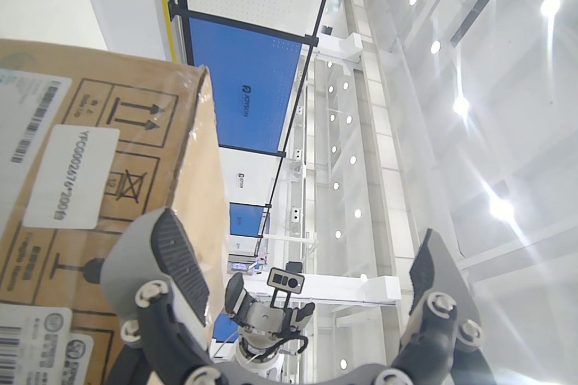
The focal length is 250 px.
> teleop here, will the white printed label at <68, 189> fit between the pads at 0.07 meters open?
Yes
> Please estimate how far the cardboard box at <162, 154> lies from the white printed label at <68, 189>.
0.042 meters
